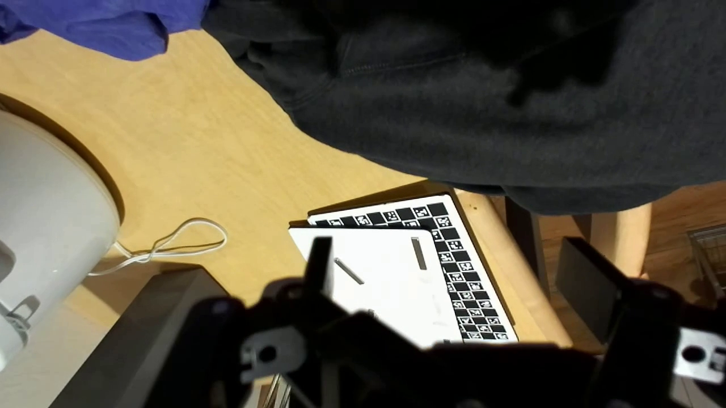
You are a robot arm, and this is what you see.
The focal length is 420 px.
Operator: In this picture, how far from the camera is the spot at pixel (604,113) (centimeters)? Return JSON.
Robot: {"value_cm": 20.7}
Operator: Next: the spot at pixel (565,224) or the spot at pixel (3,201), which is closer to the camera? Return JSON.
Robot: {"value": "spot at pixel (3,201)"}
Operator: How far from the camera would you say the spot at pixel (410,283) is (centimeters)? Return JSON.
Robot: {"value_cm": 57.8}
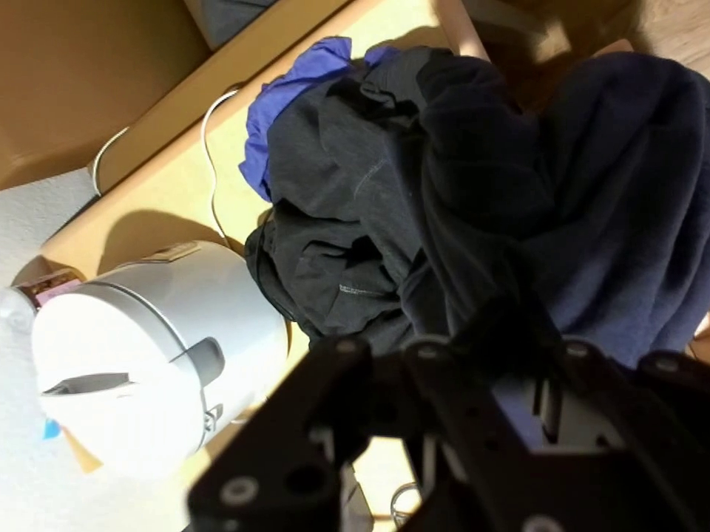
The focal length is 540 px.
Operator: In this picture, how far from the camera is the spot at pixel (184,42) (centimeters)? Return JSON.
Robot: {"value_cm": 111.1}
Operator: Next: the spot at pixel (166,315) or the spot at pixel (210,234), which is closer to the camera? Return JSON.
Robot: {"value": "spot at pixel (166,315)"}
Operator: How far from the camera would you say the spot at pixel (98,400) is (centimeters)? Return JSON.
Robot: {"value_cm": 66.5}
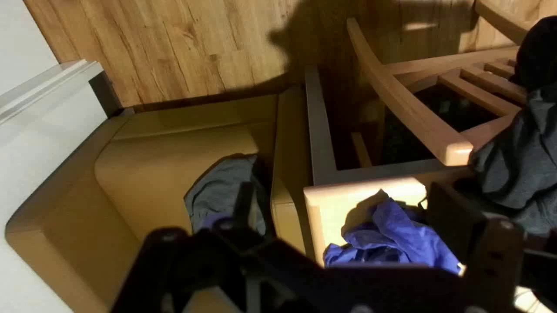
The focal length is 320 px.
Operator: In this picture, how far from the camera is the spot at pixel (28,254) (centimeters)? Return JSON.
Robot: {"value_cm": 78.3}
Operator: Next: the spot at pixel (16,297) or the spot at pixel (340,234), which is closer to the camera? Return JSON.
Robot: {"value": "spot at pixel (340,234)"}
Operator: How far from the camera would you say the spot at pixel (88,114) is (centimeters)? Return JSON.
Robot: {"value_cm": 110.6}
